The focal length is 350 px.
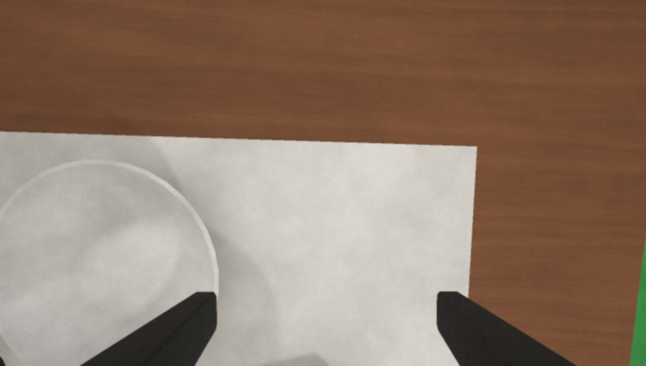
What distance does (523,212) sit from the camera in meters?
0.243

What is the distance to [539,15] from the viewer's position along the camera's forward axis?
235 millimetres

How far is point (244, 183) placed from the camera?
24.5cm

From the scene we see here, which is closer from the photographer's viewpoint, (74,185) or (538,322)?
(74,185)

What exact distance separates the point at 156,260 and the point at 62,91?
136 millimetres

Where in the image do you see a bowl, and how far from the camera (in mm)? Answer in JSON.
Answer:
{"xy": [95, 259], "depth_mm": 246}

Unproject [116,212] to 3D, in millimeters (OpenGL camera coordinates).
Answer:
(-145, -21, -243)

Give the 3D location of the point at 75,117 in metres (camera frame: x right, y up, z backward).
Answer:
(-0.175, 0.047, -0.245)

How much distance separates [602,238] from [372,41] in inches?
8.35

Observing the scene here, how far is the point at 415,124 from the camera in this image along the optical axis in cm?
24.1

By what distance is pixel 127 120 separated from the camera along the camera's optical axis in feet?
0.801

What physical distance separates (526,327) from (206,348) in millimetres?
231

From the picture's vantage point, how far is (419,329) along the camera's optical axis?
24.8 centimetres

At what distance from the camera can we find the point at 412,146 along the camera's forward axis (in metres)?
0.241

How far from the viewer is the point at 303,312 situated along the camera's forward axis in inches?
9.81

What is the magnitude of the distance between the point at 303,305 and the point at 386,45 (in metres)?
0.192
